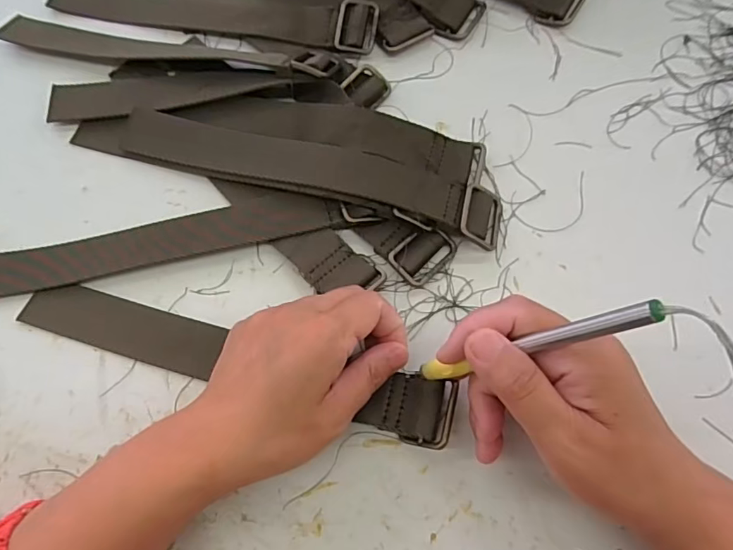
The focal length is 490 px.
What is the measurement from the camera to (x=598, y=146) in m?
0.367

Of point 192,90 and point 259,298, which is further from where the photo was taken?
point 192,90

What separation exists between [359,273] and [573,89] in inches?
8.63

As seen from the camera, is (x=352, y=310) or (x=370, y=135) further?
(x=370, y=135)

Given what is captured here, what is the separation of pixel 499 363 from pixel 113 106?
12.88 inches

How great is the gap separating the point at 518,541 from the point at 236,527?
0.153m

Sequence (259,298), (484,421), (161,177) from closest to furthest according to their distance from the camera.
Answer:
(484,421) → (259,298) → (161,177)

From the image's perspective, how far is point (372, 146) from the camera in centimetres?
34.1

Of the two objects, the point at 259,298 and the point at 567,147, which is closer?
the point at 259,298

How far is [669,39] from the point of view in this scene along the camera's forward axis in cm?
40.2

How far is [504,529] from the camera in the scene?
26.7cm

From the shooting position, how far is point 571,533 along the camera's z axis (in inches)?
10.58

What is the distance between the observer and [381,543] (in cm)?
26.1

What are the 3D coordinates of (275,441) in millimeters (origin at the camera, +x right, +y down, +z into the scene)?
(-44, 79, 229)

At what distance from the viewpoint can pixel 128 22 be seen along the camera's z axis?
405 mm

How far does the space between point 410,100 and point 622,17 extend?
182 mm

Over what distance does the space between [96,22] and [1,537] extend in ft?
1.256

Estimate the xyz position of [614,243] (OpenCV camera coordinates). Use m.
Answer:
(0.162, -0.020, 0.337)

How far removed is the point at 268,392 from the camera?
0.231 metres

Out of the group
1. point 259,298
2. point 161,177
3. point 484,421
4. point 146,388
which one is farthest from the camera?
point 161,177

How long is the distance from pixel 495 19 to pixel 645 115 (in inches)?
5.32

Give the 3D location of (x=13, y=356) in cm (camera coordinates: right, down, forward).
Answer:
(-21.7, 5.0, 28.8)

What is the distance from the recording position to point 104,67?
1.251 ft
